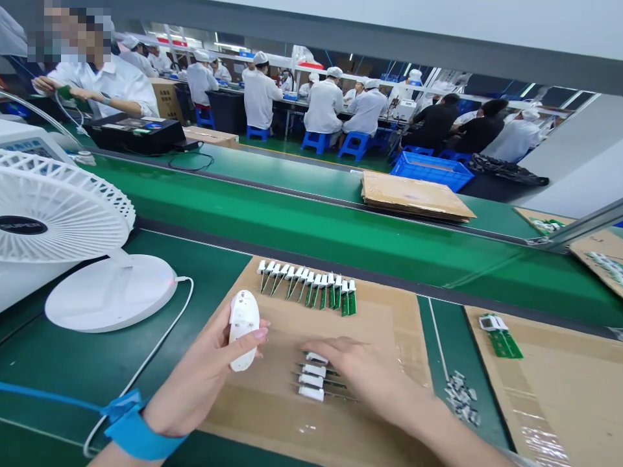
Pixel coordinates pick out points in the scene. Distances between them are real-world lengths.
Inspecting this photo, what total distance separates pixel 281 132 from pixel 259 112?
2.945 feet

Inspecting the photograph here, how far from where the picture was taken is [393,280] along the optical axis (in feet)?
1.51

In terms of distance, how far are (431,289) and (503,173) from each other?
1.84 m

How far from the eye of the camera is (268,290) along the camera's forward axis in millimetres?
383

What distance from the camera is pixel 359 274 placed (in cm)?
44.5

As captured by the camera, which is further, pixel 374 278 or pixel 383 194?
pixel 383 194

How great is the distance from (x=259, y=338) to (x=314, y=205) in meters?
0.55

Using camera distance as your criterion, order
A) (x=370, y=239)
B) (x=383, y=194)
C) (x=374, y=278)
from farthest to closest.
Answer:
1. (x=383, y=194)
2. (x=370, y=239)
3. (x=374, y=278)

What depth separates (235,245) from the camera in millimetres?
471

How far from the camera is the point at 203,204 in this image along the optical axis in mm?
573

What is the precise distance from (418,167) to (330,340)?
74.56 inches

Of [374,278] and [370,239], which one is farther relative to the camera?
[370,239]

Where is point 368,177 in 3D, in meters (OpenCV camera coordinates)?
(0.223, -0.290, 0.797)

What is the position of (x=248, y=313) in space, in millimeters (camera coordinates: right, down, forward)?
(-89, 150, 287)

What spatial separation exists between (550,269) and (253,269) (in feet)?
2.90

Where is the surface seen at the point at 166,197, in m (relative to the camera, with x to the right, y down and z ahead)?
(-0.416, -0.136, 0.566)

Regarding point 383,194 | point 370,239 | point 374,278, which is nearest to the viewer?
point 374,278

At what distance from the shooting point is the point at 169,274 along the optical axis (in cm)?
36.4

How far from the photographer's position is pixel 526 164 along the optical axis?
1986 millimetres

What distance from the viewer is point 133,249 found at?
0.44m

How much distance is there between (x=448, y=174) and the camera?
1.69 m

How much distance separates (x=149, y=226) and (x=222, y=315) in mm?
374
